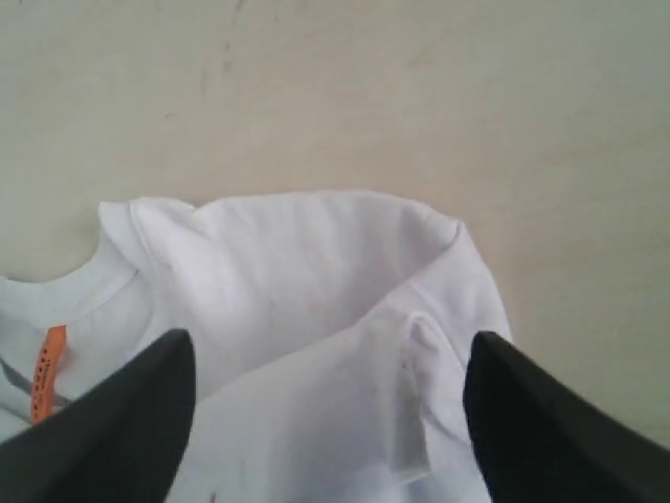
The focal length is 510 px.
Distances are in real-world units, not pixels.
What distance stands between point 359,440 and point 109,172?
6.95 inches

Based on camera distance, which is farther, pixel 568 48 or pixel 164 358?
pixel 568 48

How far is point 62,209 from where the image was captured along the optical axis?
0.918 ft

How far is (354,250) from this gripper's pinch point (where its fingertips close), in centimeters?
5.9

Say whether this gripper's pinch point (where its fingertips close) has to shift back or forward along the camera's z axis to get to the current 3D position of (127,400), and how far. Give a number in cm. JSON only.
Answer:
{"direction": "back", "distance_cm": 3.7}

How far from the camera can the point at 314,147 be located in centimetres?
18.8

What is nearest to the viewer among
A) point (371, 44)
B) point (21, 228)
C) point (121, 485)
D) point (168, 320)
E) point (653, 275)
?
point (121, 485)

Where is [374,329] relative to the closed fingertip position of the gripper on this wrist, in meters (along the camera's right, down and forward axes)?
(0.013, -0.001, 0.041)

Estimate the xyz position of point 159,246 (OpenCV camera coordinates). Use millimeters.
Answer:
(-72, 7, 214)

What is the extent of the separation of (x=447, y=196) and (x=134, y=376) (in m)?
0.107

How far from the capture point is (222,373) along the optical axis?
210mm

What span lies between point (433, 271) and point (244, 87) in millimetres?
109

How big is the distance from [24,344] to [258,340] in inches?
7.06

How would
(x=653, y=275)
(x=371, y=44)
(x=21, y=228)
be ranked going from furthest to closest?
(x=21, y=228)
(x=371, y=44)
(x=653, y=275)

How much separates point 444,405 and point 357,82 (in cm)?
10.9

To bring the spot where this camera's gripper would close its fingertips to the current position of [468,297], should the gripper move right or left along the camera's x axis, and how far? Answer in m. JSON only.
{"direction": "right", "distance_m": 0.040}

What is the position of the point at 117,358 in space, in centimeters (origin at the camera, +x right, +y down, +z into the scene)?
(-10.6, 6.3, 25.5)

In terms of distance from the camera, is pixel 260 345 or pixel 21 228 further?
pixel 21 228

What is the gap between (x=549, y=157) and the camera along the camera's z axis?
0.479 ft

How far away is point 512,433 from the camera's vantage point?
9.6 centimetres

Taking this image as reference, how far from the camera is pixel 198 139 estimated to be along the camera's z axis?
8.68 inches

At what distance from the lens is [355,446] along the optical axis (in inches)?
6.60

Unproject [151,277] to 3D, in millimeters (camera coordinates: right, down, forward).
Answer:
(-80, 21, 228)

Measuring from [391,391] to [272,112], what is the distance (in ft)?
0.361

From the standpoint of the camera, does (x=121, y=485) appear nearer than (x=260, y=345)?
Yes

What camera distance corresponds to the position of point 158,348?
0.101 meters

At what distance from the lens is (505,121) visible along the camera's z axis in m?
0.152
